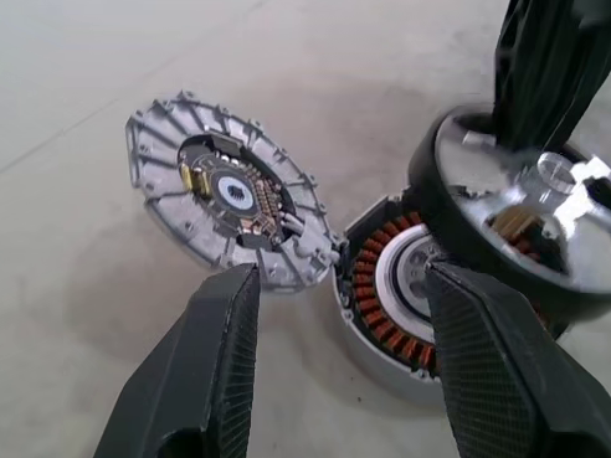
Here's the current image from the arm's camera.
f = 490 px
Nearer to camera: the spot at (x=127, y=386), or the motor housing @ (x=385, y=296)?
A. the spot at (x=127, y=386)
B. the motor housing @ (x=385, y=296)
A.
